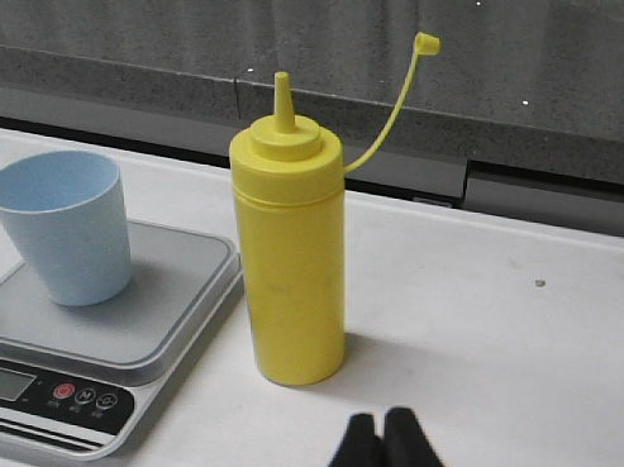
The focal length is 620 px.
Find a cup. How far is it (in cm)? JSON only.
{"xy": [37, 186], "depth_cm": 40.0}
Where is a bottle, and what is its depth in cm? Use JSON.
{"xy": [287, 171], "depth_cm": 32.0}
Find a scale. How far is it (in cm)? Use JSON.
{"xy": [71, 376], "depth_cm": 38.9}
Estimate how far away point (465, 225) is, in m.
0.58
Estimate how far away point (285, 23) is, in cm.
71.0
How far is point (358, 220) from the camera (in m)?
0.58
